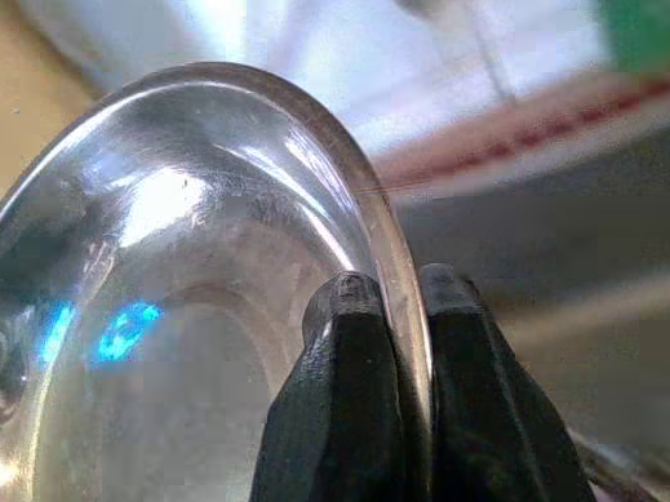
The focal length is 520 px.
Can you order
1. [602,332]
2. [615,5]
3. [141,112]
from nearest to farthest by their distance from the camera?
[141,112], [615,5], [602,332]

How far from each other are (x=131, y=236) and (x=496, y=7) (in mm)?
311

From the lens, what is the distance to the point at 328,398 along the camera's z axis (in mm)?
62

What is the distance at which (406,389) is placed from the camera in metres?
0.069

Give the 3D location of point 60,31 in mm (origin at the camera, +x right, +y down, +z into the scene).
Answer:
(-214, -171, 409)

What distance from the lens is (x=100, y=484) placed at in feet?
0.510

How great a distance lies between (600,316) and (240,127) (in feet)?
1.081

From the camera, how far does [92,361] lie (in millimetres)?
171

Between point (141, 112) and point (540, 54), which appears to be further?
point (540, 54)

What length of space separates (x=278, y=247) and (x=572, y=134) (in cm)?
25.7

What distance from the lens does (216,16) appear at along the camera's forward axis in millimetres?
402

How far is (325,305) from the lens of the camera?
89 millimetres

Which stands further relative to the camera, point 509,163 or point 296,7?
point 296,7

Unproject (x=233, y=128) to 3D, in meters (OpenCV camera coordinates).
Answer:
(-0.025, -0.030, 0.129)

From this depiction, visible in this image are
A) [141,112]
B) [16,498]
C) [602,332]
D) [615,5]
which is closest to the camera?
[141,112]

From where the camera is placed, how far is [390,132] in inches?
16.81

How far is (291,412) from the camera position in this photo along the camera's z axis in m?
0.064

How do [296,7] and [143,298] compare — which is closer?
[143,298]

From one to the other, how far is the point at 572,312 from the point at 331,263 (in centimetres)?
30.6

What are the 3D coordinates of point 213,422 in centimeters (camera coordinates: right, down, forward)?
(-3.2, 4.5, 13.7)

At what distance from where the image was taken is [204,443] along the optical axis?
0.450ft

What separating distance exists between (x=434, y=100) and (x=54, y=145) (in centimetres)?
31.1
